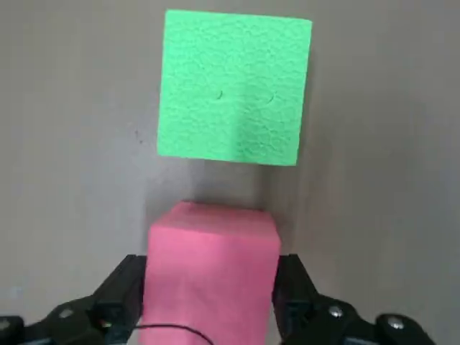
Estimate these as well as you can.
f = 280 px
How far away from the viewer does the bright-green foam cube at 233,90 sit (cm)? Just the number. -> 11.4
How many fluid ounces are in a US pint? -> There are 16 US fluid ounces in a US pint.
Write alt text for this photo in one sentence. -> A black gripper around a pink block, with a bright green block just beyond it on a plain grey surface.
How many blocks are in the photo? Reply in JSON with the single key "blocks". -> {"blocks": 2}
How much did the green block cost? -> The photo doesn't show what the green block cost, so I can't tell.
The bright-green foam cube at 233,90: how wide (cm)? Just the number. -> 5.9
